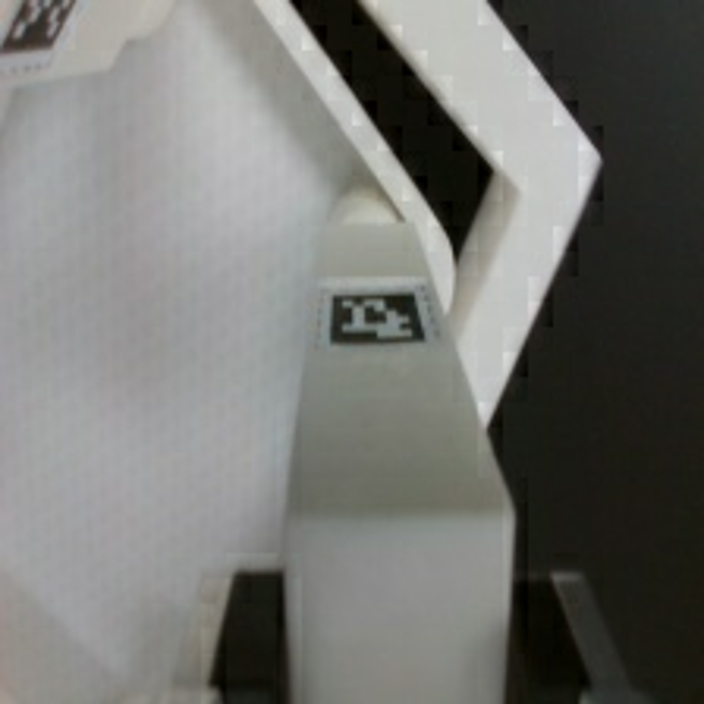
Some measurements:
Distance of the surface at (x=611, y=410) relative to the surface at (x=667, y=29)? Use cm. Return JSON. Answer: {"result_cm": 8.8}
Depth estimate for the surface at (x=583, y=303), please. Use cm. Return JSON. Answer: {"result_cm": 20.8}
Along the viewing direction, how far away is the surface at (x=268, y=513)? Use cm. Return JSON. Answer: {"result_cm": 22.0}
Now find how far the surface at (x=268, y=513) is from the surface at (x=583, y=303). Use cm. Return JSON. Answer: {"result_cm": 14.4}
